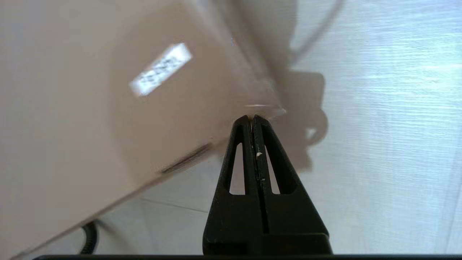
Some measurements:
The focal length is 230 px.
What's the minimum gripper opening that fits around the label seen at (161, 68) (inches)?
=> ~0.8 inches.
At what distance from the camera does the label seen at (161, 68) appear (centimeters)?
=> ~21.5 centimeters.
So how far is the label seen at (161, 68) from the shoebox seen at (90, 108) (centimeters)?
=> ~11.5 centimeters.
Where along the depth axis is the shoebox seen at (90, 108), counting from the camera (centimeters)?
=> ~26.7 centimeters.
